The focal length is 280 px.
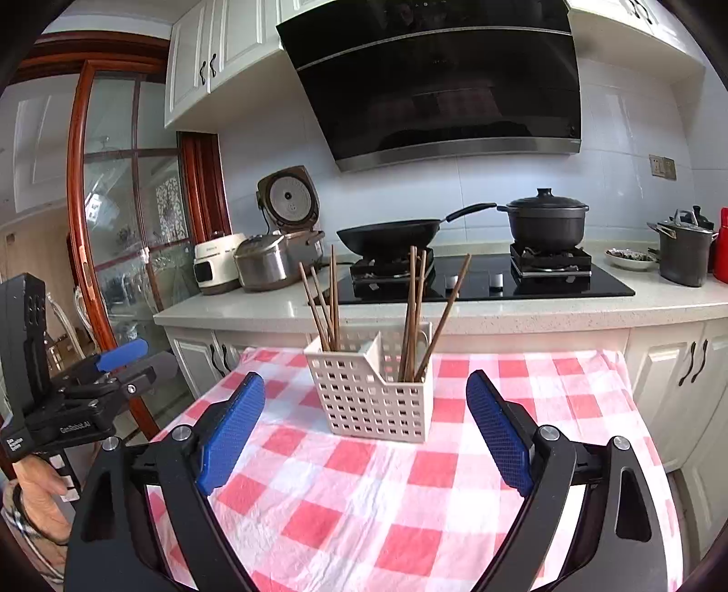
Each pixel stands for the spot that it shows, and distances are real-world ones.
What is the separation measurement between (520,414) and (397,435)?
0.992ft

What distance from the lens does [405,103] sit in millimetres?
731

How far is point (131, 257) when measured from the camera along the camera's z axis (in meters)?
0.957

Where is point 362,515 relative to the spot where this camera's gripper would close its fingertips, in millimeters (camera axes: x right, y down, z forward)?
(-4, 203, 120)

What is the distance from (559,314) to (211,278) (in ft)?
3.762

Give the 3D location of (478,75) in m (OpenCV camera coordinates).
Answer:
(0.340, -0.681, 0.591)

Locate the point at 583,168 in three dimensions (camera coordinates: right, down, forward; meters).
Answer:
(0.825, -0.503, 0.737)

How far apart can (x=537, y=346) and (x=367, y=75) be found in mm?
886

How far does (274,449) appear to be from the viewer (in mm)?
368

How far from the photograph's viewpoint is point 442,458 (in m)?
0.311

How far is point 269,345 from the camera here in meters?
0.723

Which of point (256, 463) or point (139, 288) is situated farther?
point (139, 288)

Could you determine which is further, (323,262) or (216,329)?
(323,262)

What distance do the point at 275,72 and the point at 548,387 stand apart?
1.248 m

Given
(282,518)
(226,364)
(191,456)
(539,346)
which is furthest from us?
(226,364)

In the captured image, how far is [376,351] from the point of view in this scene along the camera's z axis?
37.3cm

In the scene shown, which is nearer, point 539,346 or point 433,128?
point 539,346

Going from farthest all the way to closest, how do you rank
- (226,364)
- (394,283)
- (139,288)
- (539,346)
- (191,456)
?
(139,288)
(226,364)
(394,283)
(539,346)
(191,456)

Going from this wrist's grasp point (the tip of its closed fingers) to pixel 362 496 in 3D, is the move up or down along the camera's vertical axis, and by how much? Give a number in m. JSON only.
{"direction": "down", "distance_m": 0.194}

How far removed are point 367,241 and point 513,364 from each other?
18.53 inches

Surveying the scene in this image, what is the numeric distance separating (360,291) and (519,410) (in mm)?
661

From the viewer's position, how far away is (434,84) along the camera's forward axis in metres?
0.656

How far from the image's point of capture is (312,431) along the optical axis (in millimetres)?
399

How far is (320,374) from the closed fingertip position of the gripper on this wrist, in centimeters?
23.6

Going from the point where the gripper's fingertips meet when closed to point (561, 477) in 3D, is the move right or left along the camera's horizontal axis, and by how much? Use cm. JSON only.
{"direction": "right", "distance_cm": 5.1}

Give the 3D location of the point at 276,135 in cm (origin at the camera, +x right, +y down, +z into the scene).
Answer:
(-41.8, -77.6, 110.9)

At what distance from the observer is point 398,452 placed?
1.107 ft
